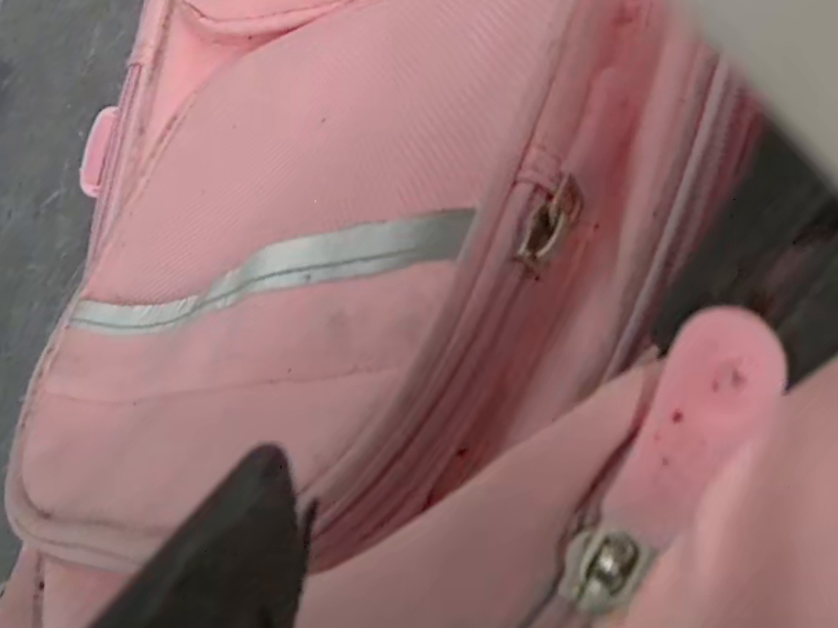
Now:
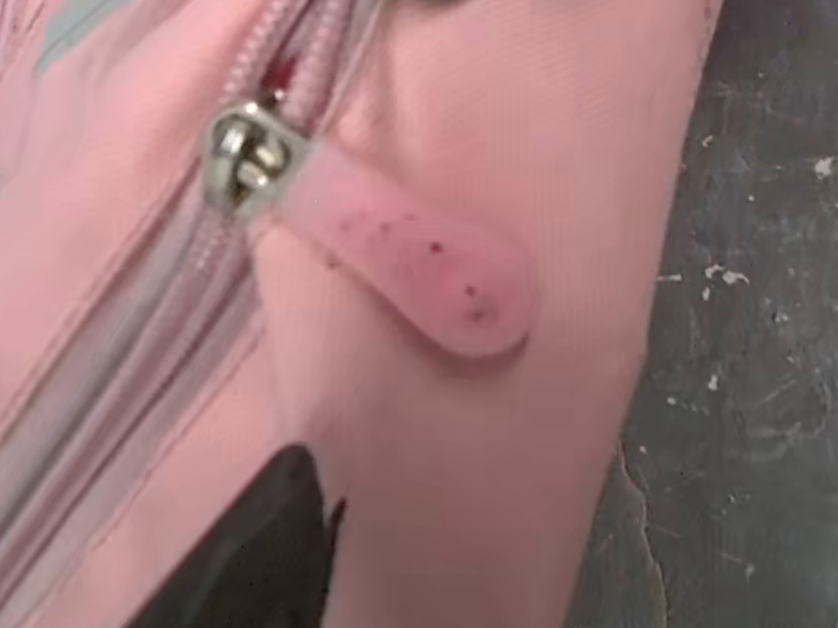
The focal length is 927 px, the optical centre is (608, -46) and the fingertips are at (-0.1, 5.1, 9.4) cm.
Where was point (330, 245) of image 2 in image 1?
out of view
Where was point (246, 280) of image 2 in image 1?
out of view
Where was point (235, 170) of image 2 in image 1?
[604, 588]
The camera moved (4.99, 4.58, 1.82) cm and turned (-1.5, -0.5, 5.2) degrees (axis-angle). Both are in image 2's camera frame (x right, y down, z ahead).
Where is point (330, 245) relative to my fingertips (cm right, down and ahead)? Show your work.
Same point in image 1: out of view, so can't triangulate
Estimated depth: about 9.9 cm
Right of the camera: about -3.0 cm
Down from the camera: about 2.9 cm
From the fingertips = (right, down, depth) - fingertips = (-3.0, 2.9, 9.9) - (-0.1, 5.1, 9.4) = (-2.9, -2.2, 0.5) cm
Would the fingertips close on that exact spot? maybe
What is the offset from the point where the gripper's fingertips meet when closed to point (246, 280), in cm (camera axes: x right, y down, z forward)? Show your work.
Same point in image 1: out of view, so can't triangulate
Estimated depth: about 10.6 cm
Right of the camera: about -4.1 cm
Down from the camera: about 3.5 cm
From the fingertips = (right, down, depth) - fingertips = (-4.1, 3.5, 10.6) - (-0.1, 5.1, 9.4) = (-4.0, -1.6, 1.2) cm
Would the fingertips close on that exact spot? no
